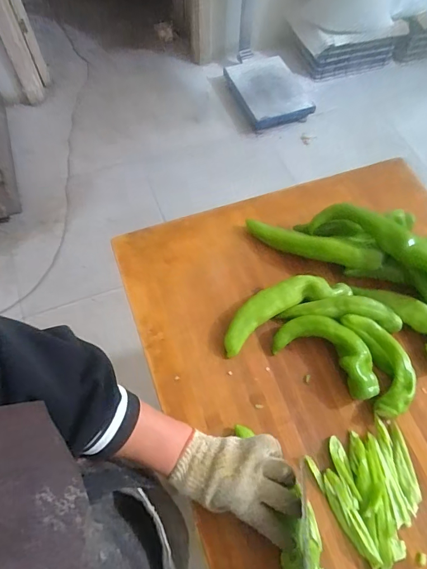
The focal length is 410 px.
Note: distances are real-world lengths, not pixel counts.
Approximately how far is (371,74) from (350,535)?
2.267 meters

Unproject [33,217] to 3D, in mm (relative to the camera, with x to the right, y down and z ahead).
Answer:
(-743, -275, 1685)

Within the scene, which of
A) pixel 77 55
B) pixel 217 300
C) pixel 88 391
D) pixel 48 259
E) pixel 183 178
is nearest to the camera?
pixel 88 391

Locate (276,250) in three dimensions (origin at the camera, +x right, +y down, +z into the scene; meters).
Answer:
(0.102, -0.054, 0.655)

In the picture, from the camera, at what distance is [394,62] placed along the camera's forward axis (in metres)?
2.117

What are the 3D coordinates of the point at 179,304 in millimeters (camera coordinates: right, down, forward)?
(-52, 30, 625)

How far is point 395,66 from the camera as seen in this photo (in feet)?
6.966

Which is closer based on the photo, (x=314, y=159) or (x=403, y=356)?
(x=403, y=356)

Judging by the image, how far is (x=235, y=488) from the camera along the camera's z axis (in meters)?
0.437

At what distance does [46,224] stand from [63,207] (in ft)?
0.428

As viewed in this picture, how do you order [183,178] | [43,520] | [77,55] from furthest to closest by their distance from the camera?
1. [77,55]
2. [183,178]
3. [43,520]

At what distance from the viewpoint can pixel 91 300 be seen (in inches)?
59.40

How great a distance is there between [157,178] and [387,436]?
1.639 metres

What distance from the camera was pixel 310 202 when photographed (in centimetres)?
70.5

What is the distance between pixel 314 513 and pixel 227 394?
17.3 cm

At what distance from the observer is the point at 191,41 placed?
7.798 ft

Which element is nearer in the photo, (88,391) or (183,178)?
(88,391)

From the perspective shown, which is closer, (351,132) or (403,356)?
(403,356)

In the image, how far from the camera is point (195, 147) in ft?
6.292

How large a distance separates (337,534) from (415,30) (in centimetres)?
237.0

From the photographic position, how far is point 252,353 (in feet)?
1.894

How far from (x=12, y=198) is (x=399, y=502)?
1.554 meters

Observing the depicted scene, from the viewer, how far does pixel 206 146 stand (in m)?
1.918
